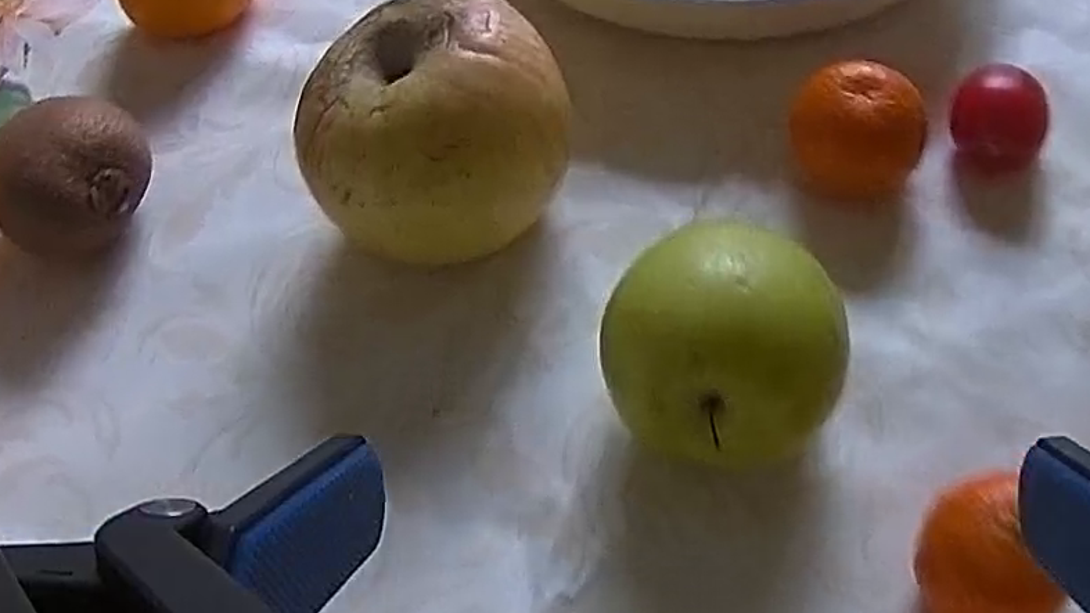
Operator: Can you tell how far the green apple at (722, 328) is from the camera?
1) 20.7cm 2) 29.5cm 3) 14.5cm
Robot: 1
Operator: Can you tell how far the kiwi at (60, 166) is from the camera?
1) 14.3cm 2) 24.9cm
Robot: 2
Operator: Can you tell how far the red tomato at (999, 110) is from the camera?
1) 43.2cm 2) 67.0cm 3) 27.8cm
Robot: 3
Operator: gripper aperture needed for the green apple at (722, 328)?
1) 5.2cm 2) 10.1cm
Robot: 1
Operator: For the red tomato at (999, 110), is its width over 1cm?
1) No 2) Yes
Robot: 2
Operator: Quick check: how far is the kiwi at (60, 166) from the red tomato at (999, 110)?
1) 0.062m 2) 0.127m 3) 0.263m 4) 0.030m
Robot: 3
